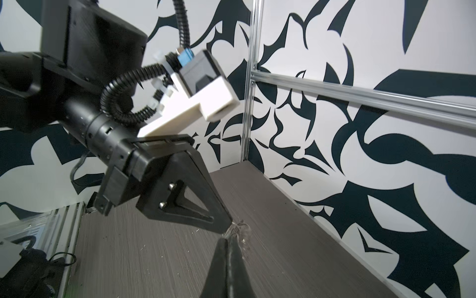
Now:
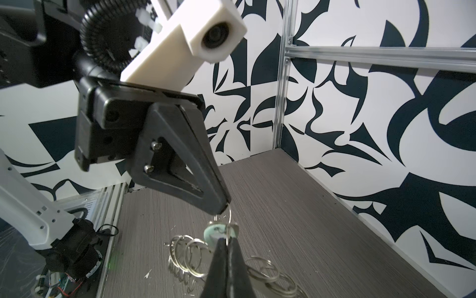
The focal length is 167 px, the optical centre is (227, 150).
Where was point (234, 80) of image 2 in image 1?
hidden
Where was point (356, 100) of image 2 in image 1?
[308, 121]
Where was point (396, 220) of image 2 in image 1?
[340, 220]
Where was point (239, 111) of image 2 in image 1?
[210, 126]
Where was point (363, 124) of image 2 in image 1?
[314, 141]
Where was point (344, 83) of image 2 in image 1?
[299, 106]
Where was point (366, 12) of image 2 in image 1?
[312, 52]
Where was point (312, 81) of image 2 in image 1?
[274, 103]
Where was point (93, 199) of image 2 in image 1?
[39, 224]
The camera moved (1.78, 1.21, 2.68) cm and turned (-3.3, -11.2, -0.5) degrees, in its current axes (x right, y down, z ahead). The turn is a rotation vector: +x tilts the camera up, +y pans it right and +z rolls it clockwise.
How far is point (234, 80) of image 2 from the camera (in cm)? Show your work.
In image 1: hidden, so can't triangulate
Estimated depth ~ 67.1 cm
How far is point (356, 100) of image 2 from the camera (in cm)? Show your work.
In image 1: (308, 121)
Lens distortion: small
Corrected for the turn = (308, 121) rotated by (3.3, 11.2, 0.5) degrees = (355, 107)
Parallax in y = 107 - 100 = 7 px, too small to triangulate
Estimated depth ~ 47.4 cm
